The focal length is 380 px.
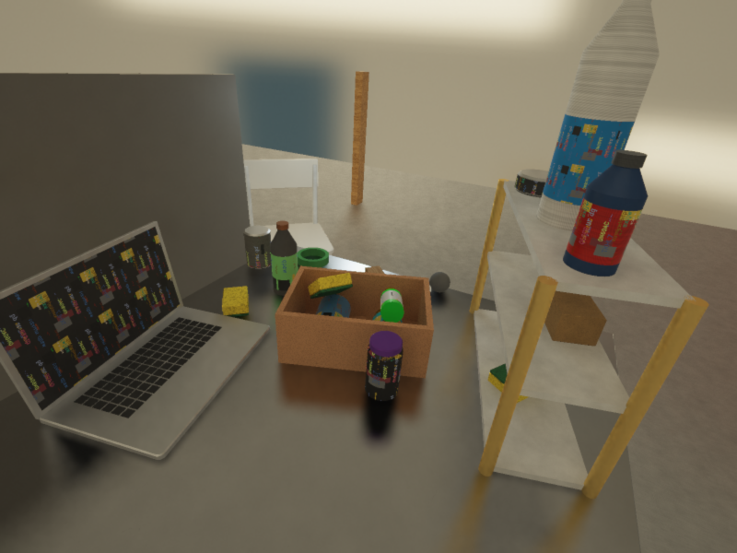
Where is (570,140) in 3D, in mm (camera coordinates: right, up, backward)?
(282, 189, -535)

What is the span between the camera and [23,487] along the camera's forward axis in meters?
0.54

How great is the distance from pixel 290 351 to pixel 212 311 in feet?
0.93

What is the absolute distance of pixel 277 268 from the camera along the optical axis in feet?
3.18

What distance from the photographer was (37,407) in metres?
0.62

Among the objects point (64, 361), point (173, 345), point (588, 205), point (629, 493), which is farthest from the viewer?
point (173, 345)

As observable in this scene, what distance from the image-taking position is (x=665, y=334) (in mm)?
438

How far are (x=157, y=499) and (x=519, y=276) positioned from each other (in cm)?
73.0

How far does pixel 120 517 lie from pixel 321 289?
0.46m

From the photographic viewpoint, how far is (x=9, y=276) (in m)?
0.76

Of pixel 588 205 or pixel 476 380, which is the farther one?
pixel 476 380

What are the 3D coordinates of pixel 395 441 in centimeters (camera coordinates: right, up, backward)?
(4.5, -27.4, -63.6)

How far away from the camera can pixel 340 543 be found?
1.633ft

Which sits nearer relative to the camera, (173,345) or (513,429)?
(513,429)

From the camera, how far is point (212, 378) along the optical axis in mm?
720

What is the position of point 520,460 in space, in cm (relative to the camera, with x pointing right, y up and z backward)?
(24.1, -29.0, -60.6)

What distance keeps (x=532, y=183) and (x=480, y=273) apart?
0.27m

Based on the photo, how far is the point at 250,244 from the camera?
1.08m

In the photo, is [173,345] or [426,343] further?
[173,345]

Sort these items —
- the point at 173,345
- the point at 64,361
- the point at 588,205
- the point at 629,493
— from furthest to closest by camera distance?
the point at 173,345
the point at 64,361
the point at 629,493
the point at 588,205

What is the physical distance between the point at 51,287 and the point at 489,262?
0.82m

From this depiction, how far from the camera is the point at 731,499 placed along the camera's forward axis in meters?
1.44

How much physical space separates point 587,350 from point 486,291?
214.6cm
